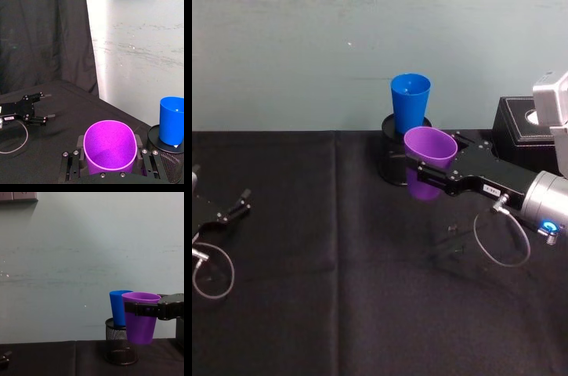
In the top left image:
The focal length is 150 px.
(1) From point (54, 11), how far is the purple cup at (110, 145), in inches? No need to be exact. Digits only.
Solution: 32
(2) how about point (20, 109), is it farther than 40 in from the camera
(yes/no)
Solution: no
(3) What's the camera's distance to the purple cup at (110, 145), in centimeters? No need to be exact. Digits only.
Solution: 17
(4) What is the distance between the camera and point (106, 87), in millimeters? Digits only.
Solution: 1100
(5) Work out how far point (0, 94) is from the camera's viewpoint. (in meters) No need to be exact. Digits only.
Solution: 0.78
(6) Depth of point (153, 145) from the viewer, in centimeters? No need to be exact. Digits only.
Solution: 29
